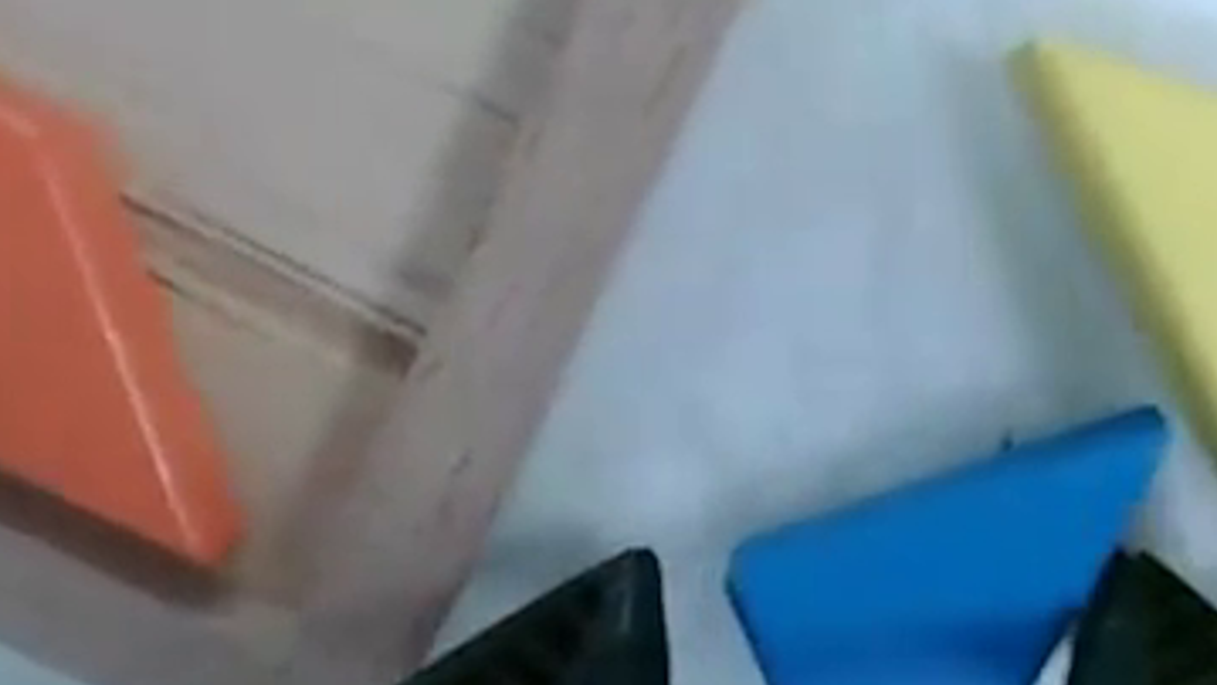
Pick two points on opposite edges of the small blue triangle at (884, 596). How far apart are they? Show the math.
True span: about 2.5 cm
Endpoints: (772, 532), (1036, 683)
Span in the image = sqrt((1036 - 772)^2 + (683 - 532)^2) = 304 px
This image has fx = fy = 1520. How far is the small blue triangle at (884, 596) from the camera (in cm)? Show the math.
Depth = focal length * true span / span in the image = 1520 * 2.5 / 304 = 12.5 cm
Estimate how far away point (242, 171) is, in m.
0.121
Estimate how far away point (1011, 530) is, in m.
0.123
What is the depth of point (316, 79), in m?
0.118
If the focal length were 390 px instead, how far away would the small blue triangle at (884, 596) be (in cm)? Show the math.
Depth = focal length * true span / span in the image = 390 * 2.5 / 304 = 3.2 cm
